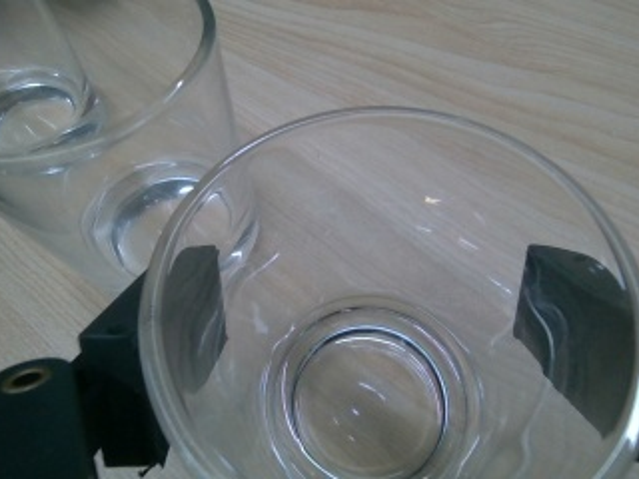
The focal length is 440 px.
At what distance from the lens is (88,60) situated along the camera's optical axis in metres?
0.234

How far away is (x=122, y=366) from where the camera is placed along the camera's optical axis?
67mm

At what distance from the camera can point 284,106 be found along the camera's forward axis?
0.209 metres

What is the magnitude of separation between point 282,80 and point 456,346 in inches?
6.05

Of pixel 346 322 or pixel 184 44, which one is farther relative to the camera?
pixel 184 44

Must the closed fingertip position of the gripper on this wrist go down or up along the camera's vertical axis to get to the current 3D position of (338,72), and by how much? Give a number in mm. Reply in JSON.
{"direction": "up", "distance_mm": 91}

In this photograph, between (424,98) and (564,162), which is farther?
(424,98)

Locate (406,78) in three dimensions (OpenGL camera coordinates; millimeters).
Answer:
(43, 80, -215)

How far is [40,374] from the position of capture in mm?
64

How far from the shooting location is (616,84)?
20.7 cm

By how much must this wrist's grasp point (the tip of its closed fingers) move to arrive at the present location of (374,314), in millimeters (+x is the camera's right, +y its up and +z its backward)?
(6, -19, -35)

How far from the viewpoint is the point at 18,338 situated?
0.155 m

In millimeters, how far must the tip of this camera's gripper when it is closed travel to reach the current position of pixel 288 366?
45

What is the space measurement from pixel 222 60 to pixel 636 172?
203 mm

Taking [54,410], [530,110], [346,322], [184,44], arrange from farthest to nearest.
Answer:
[184,44] → [530,110] → [346,322] → [54,410]

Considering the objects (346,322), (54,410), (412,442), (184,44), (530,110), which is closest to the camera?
(54,410)

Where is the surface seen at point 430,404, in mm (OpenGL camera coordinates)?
(31, -47, -121)

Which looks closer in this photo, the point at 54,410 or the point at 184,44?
the point at 54,410

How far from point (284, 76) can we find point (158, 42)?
0.256 ft

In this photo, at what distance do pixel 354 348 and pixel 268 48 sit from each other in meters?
0.170

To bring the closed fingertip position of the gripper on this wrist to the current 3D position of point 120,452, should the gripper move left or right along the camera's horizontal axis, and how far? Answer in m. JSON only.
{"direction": "left", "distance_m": 0.044}

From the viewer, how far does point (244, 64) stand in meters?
0.227

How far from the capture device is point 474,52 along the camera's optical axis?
0.224 meters

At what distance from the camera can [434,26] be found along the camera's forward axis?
23.6 cm

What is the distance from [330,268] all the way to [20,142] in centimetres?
15.3

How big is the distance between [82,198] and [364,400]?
11.1 cm

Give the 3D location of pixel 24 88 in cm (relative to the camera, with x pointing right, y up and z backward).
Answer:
(-14.0, 7.2, -20.9)
